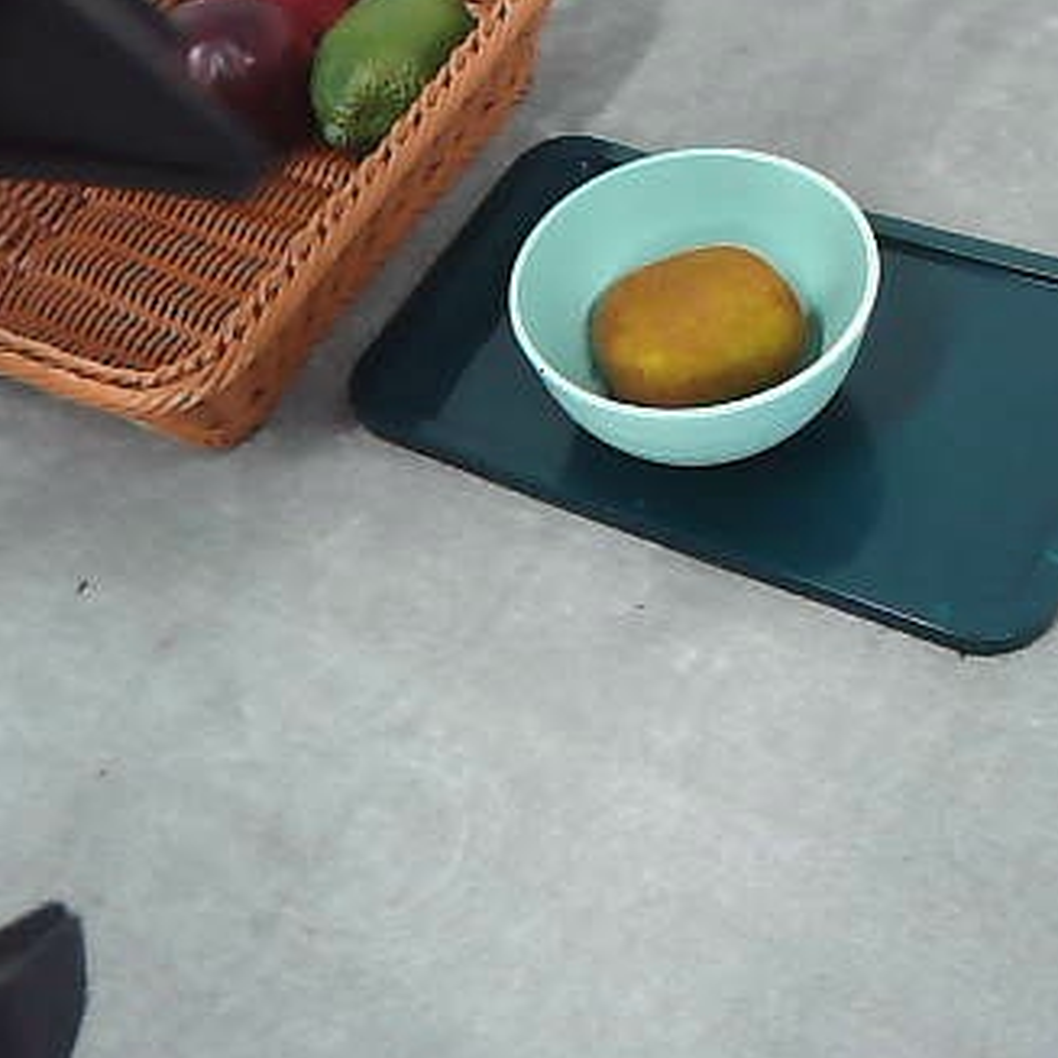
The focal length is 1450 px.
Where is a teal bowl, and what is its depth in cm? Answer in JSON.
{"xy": [713, 195], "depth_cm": 50.8}
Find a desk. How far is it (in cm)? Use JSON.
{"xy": [532, 800], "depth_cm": 44.2}
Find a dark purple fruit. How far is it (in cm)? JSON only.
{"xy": [244, 46], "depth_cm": 56.0}
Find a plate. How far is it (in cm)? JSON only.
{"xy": [1014, 444], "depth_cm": 48.9}
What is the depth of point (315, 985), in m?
0.418
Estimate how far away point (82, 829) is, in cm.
45.5
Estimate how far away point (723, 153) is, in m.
0.500
